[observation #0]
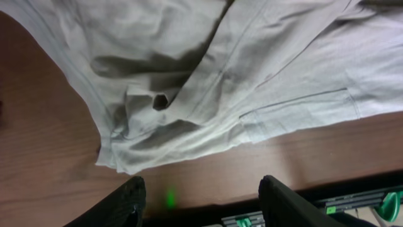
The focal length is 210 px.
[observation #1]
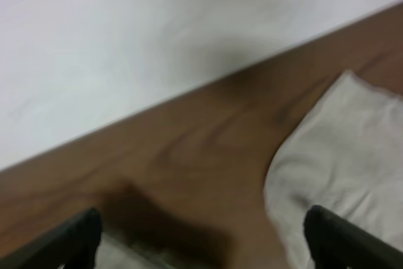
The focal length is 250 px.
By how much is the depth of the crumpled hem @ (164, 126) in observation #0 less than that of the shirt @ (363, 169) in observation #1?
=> 10.9 cm.
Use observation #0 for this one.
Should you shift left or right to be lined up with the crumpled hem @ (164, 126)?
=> Left.
